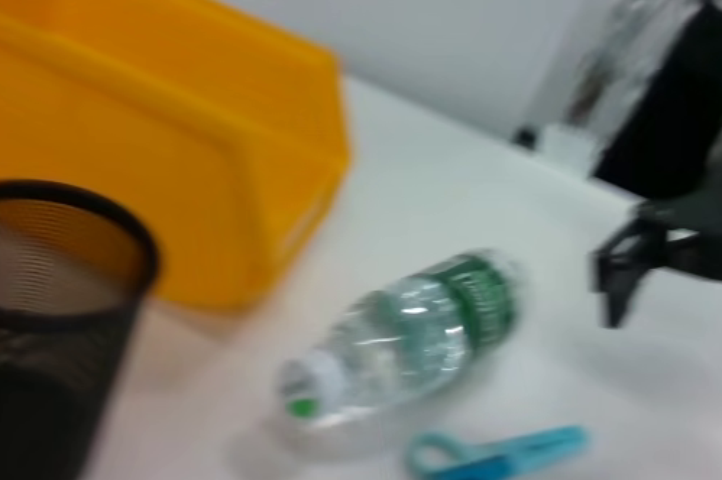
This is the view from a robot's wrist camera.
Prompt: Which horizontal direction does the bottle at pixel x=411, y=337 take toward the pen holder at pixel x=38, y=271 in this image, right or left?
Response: Left.

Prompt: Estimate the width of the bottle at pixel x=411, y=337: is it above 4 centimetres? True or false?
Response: True.

